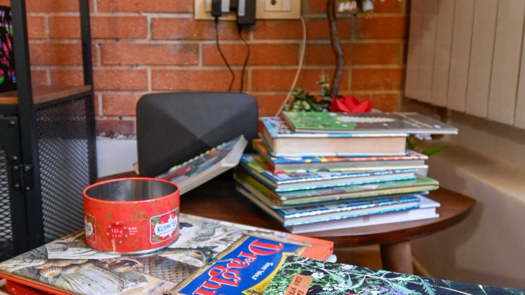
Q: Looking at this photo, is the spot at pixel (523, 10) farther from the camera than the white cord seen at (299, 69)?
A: No.
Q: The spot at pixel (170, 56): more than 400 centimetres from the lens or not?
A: No.
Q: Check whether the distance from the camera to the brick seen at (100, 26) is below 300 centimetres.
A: Yes.
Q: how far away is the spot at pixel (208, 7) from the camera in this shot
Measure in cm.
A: 196 centimetres.
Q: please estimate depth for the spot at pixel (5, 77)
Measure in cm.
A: 176 centimetres.
